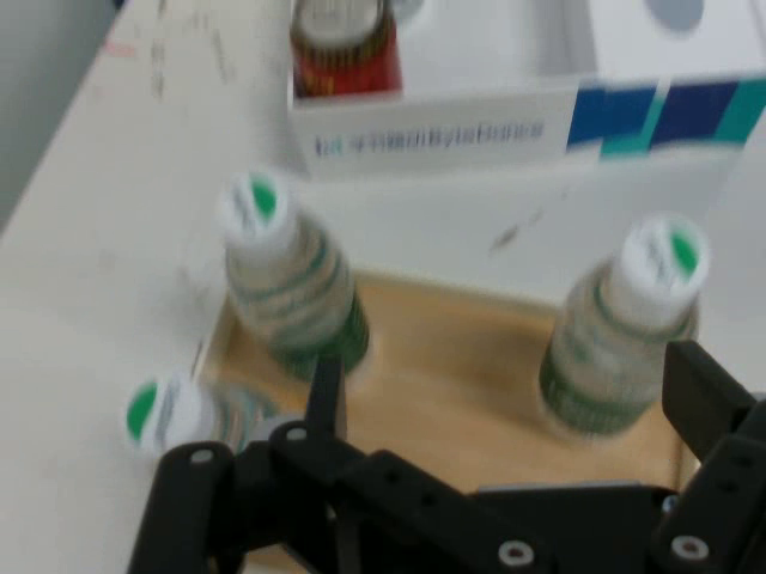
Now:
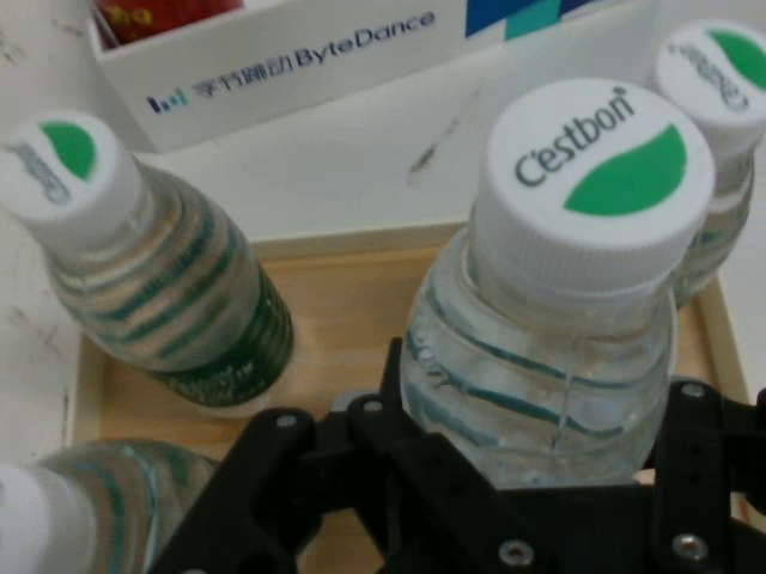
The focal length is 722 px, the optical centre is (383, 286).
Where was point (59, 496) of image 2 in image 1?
[206, 397]
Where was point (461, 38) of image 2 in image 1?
[561, 153]
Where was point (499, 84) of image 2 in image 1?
[584, 193]
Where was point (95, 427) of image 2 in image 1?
[215, 372]
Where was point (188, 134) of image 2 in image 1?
[336, 175]
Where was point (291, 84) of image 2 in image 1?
[420, 157]
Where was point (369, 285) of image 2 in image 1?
[435, 323]
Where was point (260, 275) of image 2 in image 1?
[354, 293]
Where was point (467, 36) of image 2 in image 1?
[567, 152]
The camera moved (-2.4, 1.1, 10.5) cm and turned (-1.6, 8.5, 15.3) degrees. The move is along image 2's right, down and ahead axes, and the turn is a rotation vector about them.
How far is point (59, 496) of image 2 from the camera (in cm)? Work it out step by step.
Match in image 1: (206, 397)
Lens distortion: small
Corrected for the turn = (206, 397) rotated by (1.6, -8.5, -15.3) degrees = (125, 440)
Disparity in x = 125 - 59 = 66 px
Pixels from centre = 125 - 383 = -258 px
Depth = (focal length × move right - pixels from centre × move ahead) / disparity = (722 × (-2.4) - (-258) × 10.5) / 66 = (-1732.8 - (-2709)) / 66 = 976.2 / 66 = 14.8 cm
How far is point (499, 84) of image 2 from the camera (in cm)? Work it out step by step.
Match in image 1: (584, 193)
Lens distortion: small
Corrected for the turn = (584, 193) rotated by (1.6, -8.5, -15.3) degrees = (441, 141)
Disparity in x = 441 - 499 = -58 px
Pixels from centre = 441 - 383 = 58 px
Depth = (focal length × move right - pixels from centre × move ahead) / disparity = (722 × (-2.4) - 58 × 10.5) / (-58) = (-1732.8 - 609) / (-58) = -2341.8 / (-58) = 40.4 cm
